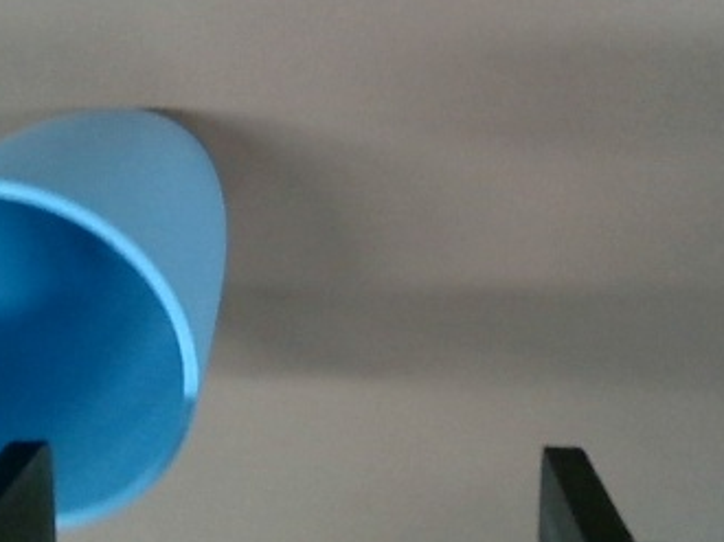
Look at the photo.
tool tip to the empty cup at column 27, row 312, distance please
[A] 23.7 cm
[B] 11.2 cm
B
